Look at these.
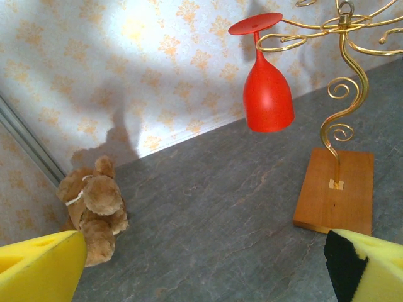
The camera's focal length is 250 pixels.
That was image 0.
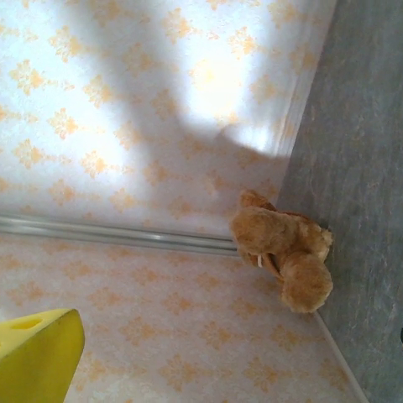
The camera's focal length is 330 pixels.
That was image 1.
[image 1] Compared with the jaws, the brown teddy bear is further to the right in the image.
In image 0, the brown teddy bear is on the left.
